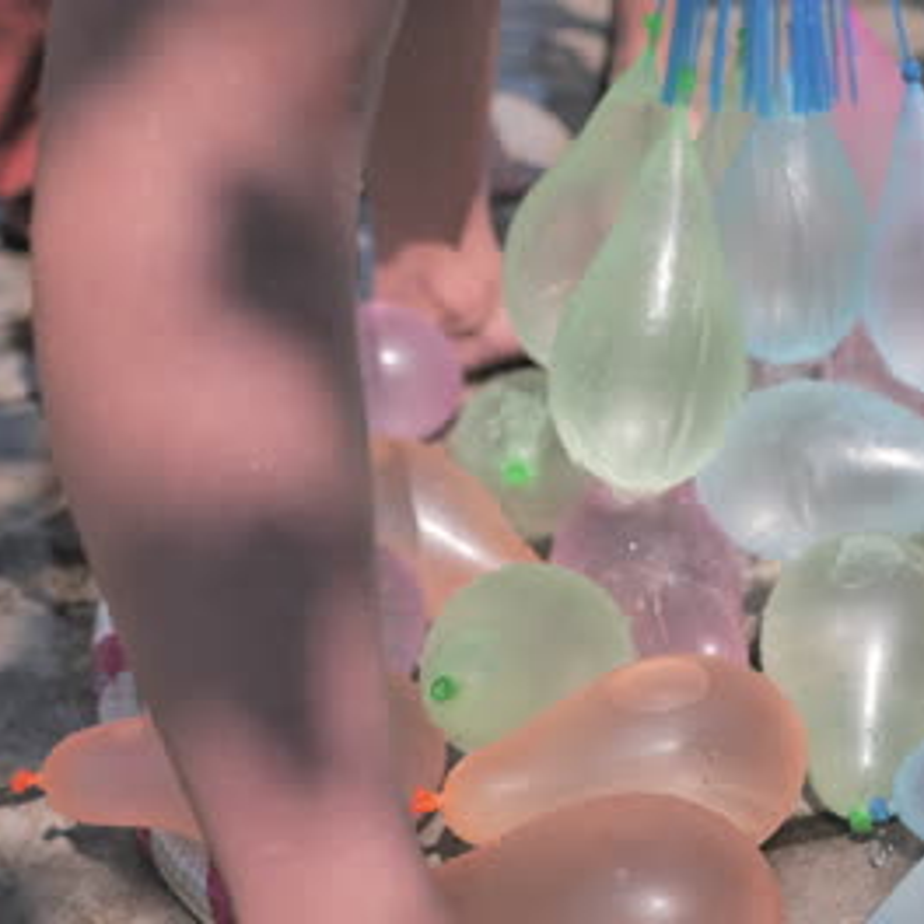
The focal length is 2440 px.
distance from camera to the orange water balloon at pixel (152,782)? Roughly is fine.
23 inches
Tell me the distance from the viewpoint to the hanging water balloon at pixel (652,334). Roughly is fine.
26 inches
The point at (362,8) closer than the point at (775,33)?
Yes
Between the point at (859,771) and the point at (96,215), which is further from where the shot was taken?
The point at (859,771)
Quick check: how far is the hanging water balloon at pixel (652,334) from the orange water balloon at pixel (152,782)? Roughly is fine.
7 inches
